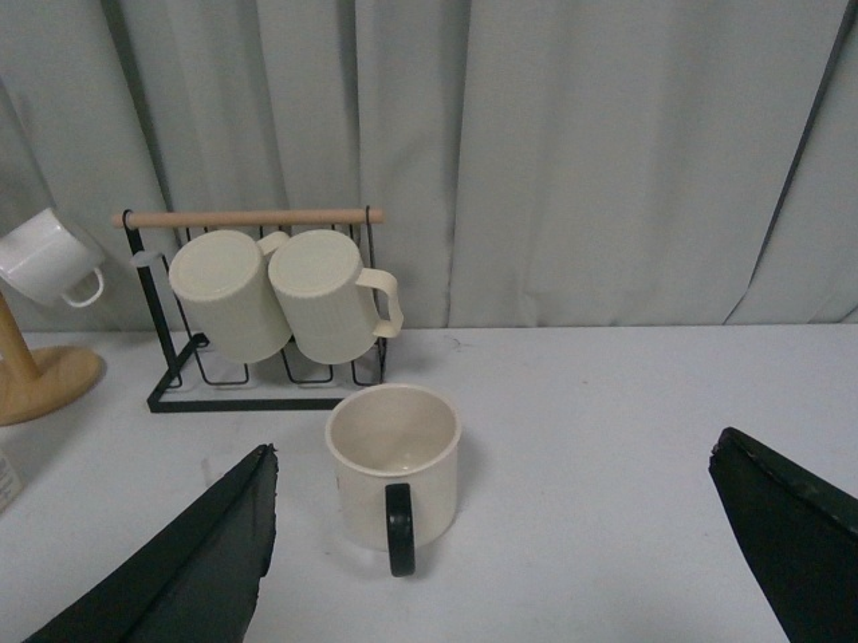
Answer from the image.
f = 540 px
check: width of the cup seen at (x=394, y=434) < 0.1 metres?
yes
What's the distance between the wooden stand seen at (x=46, y=378) and the cup seen at (x=394, y=434)? A rough figure will do.
0.38 metres
How long is the cup seen at (x=394, y=434) in actual size? A rough figure will do.
0.13 metres
What distance separates the wooden stand seen at (x=46, y=378) from the camera? A rough figure will do.
0.53 metres
